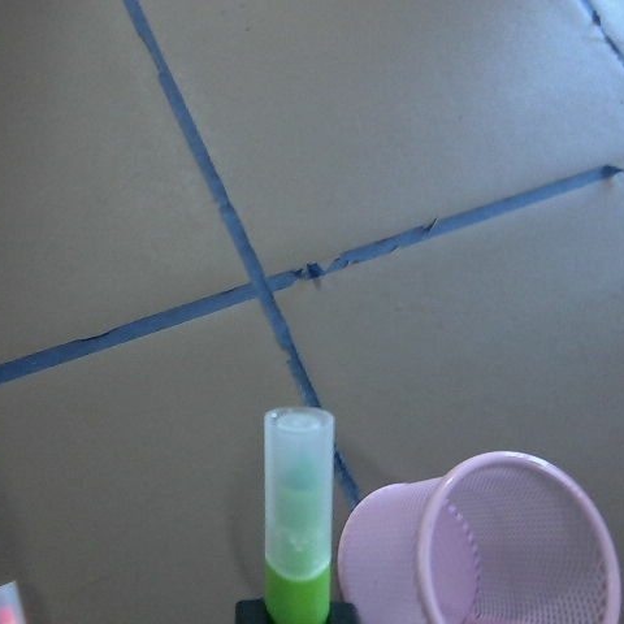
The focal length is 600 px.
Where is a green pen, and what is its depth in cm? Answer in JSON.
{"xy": [298, 520], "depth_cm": 16.5}
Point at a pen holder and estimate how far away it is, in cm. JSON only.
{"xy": [391, 560], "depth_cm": 27.1}
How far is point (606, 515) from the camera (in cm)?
36.8
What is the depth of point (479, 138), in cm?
45.2
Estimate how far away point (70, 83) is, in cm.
38.7
